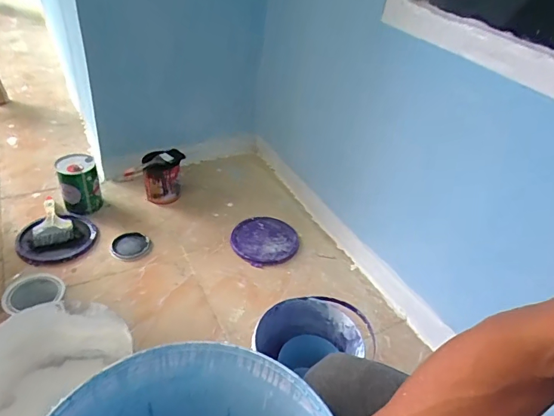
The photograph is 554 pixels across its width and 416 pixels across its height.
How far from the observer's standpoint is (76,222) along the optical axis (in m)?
1.086

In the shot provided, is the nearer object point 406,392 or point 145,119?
point 406,392

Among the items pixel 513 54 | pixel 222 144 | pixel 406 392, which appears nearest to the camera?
pixel 406 392

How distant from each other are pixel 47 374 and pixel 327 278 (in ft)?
2.070

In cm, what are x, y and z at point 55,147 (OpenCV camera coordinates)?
(-70.9, -19.2, 133.5)

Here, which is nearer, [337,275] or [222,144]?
[337,275]

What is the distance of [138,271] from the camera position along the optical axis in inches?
40.13

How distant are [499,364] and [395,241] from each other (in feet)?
2.088

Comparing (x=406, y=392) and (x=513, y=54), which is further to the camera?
(x=513, y=54)

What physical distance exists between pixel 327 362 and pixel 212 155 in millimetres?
1075

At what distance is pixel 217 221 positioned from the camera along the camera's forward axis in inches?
47.07

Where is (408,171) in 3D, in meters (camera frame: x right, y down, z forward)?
(0.281, -0.077, 0.894)

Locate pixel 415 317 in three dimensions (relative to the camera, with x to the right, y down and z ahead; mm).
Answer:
(315, 249, 951)

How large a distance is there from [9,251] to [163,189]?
40.3 cm

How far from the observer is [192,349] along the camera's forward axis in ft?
1.537

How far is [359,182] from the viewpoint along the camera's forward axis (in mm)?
1046

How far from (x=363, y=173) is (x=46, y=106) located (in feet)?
4.031

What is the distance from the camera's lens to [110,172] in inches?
50.03

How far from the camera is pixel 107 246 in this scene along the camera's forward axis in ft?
3.582

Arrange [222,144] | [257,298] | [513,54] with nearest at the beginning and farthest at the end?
[513,54] < [257,298] < [222,144]

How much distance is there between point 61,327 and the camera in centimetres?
73.3

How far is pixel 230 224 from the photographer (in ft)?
3.911

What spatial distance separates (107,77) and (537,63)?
1.085 m
